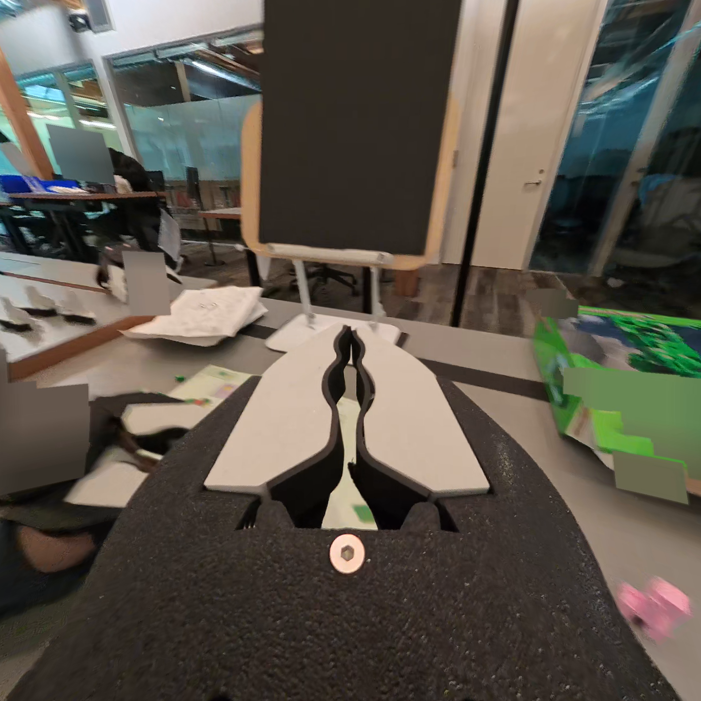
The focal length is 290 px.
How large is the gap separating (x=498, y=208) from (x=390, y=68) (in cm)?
348.0

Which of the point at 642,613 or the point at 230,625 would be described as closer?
the point at 230,625

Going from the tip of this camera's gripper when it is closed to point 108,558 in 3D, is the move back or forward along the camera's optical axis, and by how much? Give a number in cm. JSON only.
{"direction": "back", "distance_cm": 9.1}

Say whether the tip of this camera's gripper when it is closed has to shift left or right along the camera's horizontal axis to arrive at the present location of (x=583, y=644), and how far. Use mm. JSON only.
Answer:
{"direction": "right", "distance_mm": 32}

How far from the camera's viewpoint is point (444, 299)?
262.4 cm

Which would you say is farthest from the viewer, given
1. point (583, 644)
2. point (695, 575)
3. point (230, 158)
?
point (230, 158)

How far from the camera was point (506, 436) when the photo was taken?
75mm

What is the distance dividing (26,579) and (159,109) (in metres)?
5.931

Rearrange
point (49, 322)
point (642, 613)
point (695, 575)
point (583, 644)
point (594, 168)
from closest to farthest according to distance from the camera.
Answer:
point (583, 644), point (642, 613), point (695, 575), point (49, 322), point (594, 168)

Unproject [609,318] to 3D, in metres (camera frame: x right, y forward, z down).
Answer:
(0.401, 0.455, -0.049)

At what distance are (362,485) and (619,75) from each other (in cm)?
427.1

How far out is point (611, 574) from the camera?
227mm

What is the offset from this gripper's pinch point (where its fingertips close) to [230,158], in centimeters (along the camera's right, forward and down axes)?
(-171.0, 403.7, -271.8)

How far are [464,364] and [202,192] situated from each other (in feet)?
17.776

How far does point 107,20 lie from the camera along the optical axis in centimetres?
369.6

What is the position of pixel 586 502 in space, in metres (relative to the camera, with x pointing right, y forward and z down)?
(0.223, 0.278, 0.143)

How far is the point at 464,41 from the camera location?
2675mm

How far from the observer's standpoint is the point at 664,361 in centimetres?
34.7

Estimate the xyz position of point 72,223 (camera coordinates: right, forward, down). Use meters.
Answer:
(-2.863, 3.029, -1.310)

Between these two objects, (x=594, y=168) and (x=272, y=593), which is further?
(x=594, y=168)

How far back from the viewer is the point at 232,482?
2.52 inches

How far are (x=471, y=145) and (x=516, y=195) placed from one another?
27.49 inches

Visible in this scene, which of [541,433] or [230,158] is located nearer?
[541,433]

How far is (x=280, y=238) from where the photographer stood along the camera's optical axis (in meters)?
0.491

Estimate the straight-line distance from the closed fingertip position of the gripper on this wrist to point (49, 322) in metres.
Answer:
0.721

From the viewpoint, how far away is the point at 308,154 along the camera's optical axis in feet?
1.470

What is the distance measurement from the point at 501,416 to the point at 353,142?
430 mm
